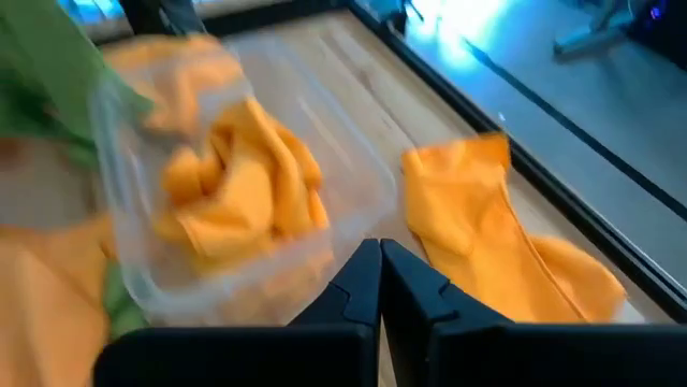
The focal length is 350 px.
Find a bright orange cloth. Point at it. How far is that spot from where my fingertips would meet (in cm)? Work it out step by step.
Where the fingertips would meet: pixel (384, 253), depth ≈ 10.9 cm
Bright orange cloth: pixel (242, 189), depth ≈ 26.5 cm
Ahead = object depth − fingertip depth = 26.5 − 10.9 = 15.6 cm
Right of the fingertips ≈ -9.3 cm
Down from the fingertips ≈ -2.2 cm
Distance = √(ahead² + right² + down²) = √(15.6² + (-9.3)² + (-2.2)²) = 18.3 cm
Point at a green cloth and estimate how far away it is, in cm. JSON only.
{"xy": [56, 69], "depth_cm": 30.7}
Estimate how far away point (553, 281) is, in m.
0.353
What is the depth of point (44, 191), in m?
0.422
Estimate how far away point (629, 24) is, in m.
2.397
